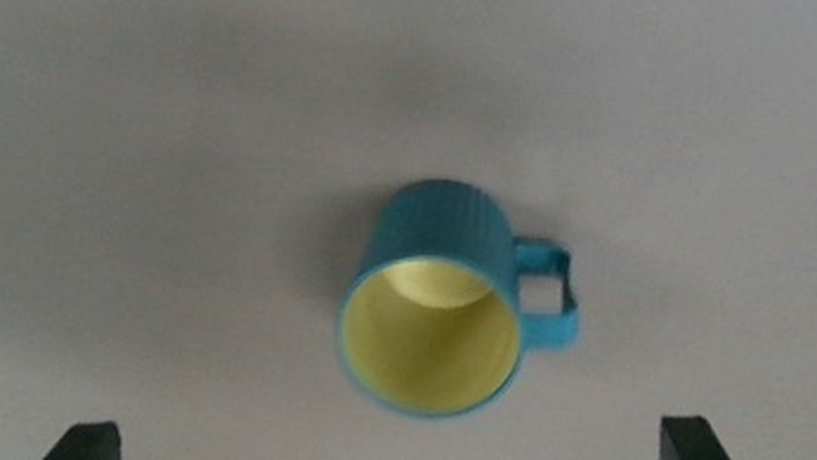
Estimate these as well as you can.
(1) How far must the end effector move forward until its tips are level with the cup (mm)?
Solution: 290 millimeters
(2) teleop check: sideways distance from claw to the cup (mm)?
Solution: right by 6 millimeters
